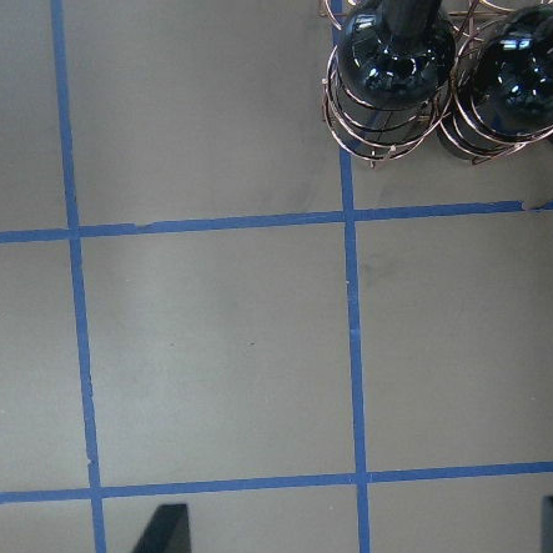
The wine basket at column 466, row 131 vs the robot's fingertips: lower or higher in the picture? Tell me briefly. In the picture, the wine basket at column 466, row 131 appears higher than the robot's fingertips.
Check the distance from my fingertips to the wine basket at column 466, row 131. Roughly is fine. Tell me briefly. 335 mm, roughly.
